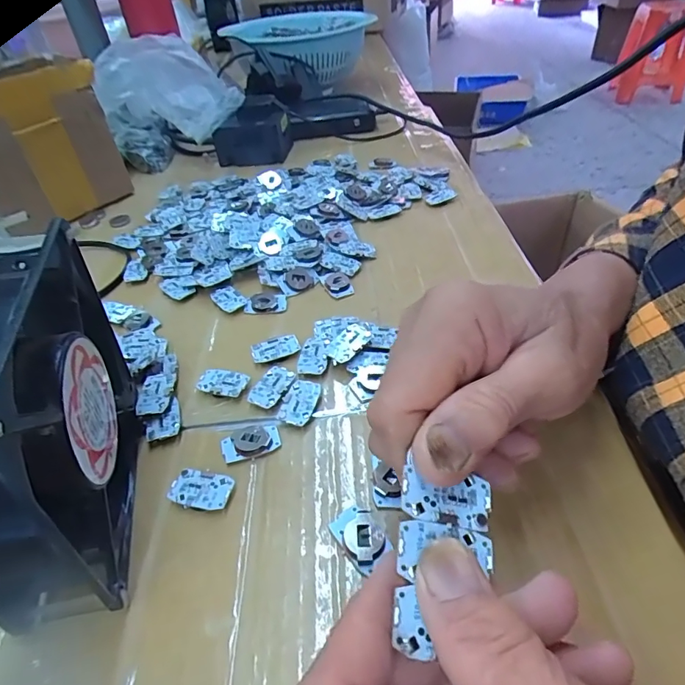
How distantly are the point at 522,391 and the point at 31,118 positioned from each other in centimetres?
51.8

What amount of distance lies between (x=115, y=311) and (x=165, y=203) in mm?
161

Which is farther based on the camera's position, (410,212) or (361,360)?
(410,212)

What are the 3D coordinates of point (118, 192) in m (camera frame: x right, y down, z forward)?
(-0.228, -0.153, 0.473)

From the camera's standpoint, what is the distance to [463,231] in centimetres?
38.4

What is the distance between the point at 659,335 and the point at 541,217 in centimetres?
57.5

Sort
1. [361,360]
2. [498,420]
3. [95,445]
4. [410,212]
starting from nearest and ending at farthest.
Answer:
[498,420] < [95,445] < [361,360] < [410,212]

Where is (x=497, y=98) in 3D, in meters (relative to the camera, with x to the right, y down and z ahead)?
(0.833, -1.311, 2.503)

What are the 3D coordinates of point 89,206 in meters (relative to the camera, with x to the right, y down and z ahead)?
(-0.250, -0.134, 0.460)

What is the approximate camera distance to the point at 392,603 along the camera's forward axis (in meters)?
0.13

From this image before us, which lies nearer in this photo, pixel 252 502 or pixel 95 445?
pixel 95 445

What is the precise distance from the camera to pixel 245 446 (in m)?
0.24

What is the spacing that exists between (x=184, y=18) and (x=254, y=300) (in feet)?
2.06

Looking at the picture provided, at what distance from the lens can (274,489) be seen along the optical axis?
0.23 meters

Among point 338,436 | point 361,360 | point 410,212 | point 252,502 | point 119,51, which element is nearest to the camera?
point 252,502

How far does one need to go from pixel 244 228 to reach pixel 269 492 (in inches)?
9.19

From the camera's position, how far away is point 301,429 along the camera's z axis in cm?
24.8

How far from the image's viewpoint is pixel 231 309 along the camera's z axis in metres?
0.33

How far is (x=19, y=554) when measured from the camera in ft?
0.56

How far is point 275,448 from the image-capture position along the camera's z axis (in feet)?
0.79

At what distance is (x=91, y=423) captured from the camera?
0.19 m

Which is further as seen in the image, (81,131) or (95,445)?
(81,131)

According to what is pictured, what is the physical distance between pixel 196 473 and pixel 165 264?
0.20m
